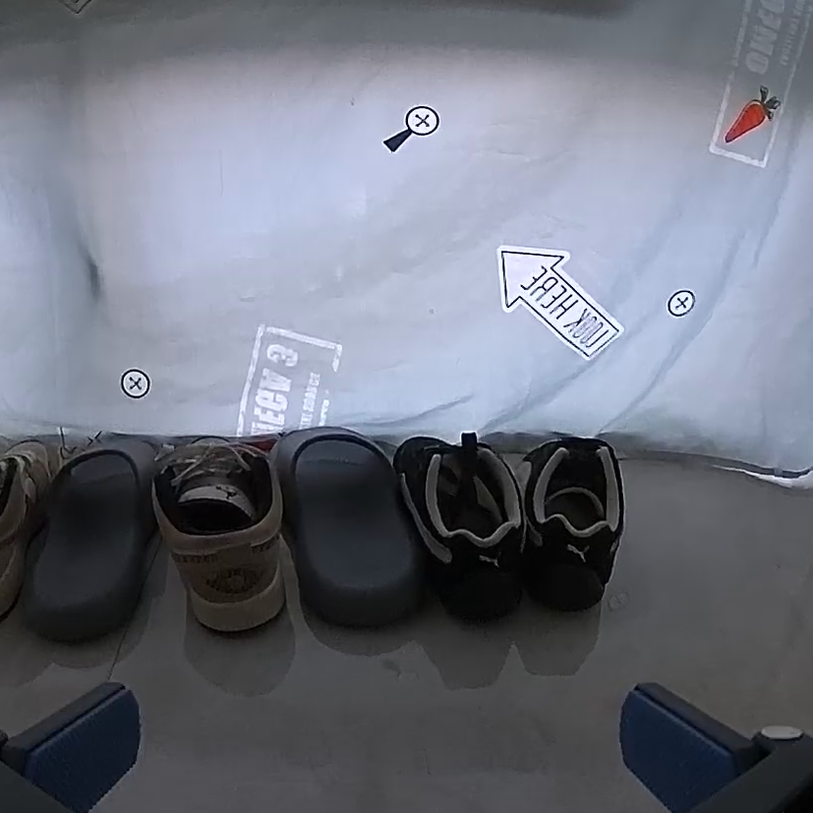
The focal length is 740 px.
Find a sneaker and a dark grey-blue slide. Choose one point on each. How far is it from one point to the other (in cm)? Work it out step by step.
Sneaker: pixel (460, 491), depth ~ 56.6 cm
Dark grey-blue slide: pixel (357, 549), depth ~ 57.8 cm
Gap in the image plane ~ 9.2 cm
Depth gap = 57.8 - 56.6 = 1.2 cm
Distance = sqrt(gap in the image plane**2 + depth gap**2) = sqrt(9.2**2 + 1.2**2) = 9.3 cm
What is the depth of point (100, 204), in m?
0.60
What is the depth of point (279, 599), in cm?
55.1
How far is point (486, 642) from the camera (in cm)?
53.4
